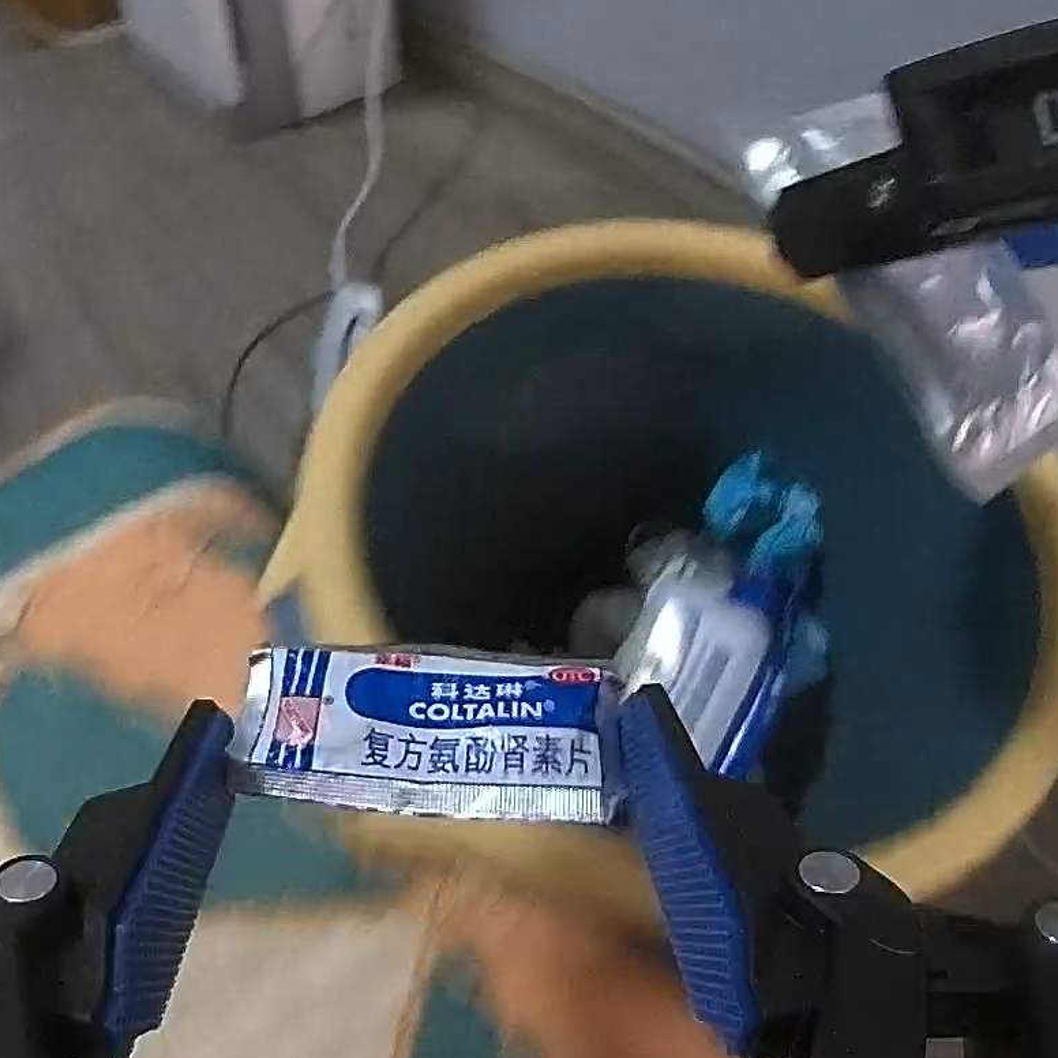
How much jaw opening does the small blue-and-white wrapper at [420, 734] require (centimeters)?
2.3 cm wide.

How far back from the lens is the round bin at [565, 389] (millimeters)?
338 mm from the camera.

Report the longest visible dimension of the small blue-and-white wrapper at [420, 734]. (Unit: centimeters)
It measures roughly 5.0 cm.

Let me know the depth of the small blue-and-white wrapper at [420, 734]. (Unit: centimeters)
11.1 cm or so.

